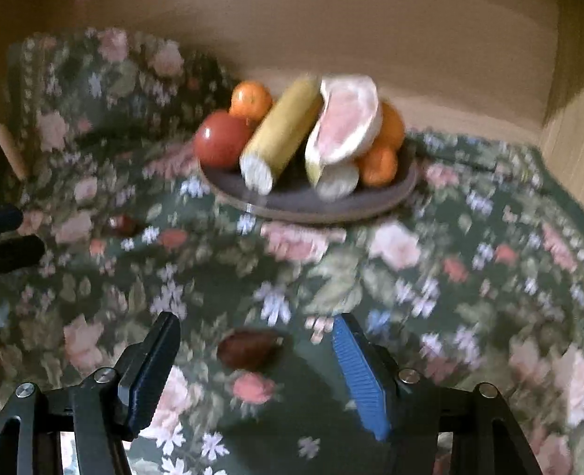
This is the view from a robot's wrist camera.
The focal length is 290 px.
From this vantage point, how far off is the point at column 352, row 89? (Unit: meters)
=> 0.210
Which of the two, the point at column 339, row 94 or the point at column 289, row 315, is further from the camera?
=> point at column 339, row 94
I'd like the distance from the camera to the point at column 387, row 112. (Unit: meters)
=> 0.227
How far from the camera would you say the point at column 163, row 140 is? (Unit: meters)
=> 0.308
